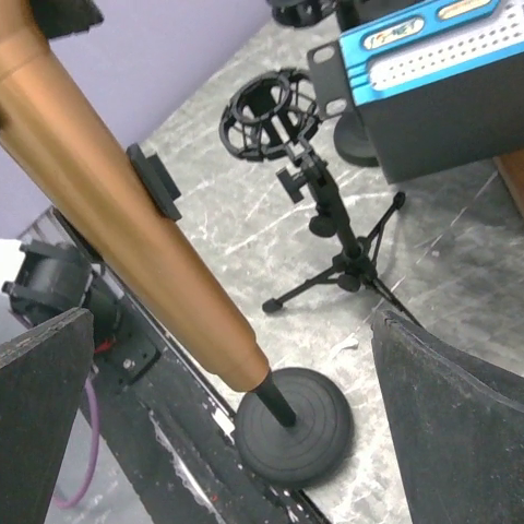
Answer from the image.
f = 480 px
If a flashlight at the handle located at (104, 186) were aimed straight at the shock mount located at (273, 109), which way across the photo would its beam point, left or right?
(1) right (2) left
(1)
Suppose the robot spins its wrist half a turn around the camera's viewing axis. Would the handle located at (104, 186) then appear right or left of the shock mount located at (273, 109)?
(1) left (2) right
(2)
